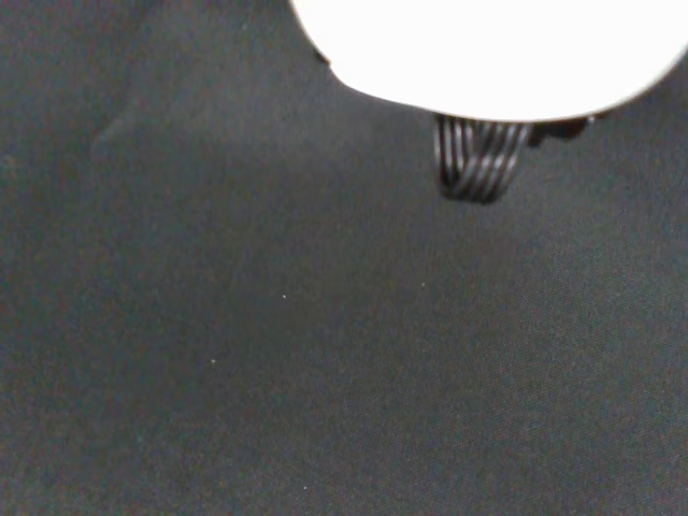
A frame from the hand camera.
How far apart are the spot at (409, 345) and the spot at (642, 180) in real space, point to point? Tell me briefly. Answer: Straight-line distance, the spot at (409, 345) to the spot at (642, 180): 3.6 inches.
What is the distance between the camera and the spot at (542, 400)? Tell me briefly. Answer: Along the camera's viewing axis, the spot at (542, 400) is 7.4 inches out.
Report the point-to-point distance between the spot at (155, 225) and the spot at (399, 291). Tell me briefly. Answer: The spot at (155, 225) and the spot at (399, 291) sit about 3.0 inches from each other.
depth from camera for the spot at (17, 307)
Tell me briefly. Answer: The camera is separated from the spot at (17, 307) by 7.5 inches.
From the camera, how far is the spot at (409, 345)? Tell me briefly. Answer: Measured from the camera, the spot at (409, 345) is 7.6 inches away.
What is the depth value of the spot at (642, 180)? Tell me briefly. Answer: The camera sees the spot at (642, 180) at a depth of 8.2 inches.
